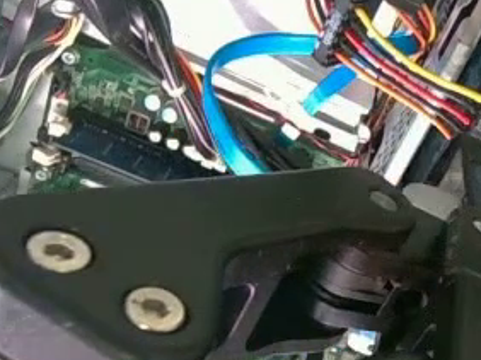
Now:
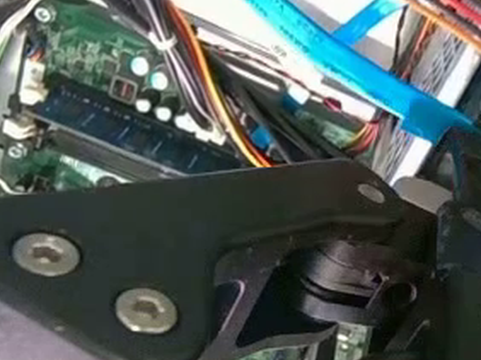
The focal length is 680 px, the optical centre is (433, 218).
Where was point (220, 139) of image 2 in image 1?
[222, 167]
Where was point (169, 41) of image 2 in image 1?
[180, 89]
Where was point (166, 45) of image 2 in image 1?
[177, 92]
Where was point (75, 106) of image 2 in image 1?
[96, 137]
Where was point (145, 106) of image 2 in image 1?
[157, 137]
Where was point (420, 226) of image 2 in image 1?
moved
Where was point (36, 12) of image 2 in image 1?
[63, 56]
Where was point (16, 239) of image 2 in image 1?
on the gripper
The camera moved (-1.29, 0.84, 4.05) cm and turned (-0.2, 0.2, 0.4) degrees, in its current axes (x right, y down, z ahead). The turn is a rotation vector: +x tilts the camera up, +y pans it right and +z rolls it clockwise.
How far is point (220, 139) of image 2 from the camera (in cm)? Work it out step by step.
In image 1: (222, 167)
Lens distortion: small
Corrected for the turn = (222, 167) rotated by (0.2, -0.2, -0.4) degrees = (219, 166)
Shift in y = 166 − 139 = 27 px
Pixels from centre = 166 − 218 = -52 px
Depth = (focal length × move down − pixels from centre × move ahead) ÷ shift = (680 × 0.84 − (-52) × 4.05) ÷ 27 = (571.2 − (-210.6)) ÷ 27 = 781.8 ÷ 27 = 29.0 cm
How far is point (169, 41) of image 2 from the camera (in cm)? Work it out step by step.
In image 1: (180, 89)
Lens distortion: small
Corrected for the turn = (180, 89) rotated by (0.2, -0.2, -0.4) degrees = (176, 88)
Shift in y = 88 − 41 = 47 px
Pixels from centre = 88 − 218 = -130 px
Depth = (focal length × move down − pixels from centre × move ahead) ÷ shift = (680 × 0.84 − (-130) × 4.05) ÷ 47 = (571.2 − (-526.5)) ÷ 47 = 1097.7 ÷ 47 = 23.4 cm
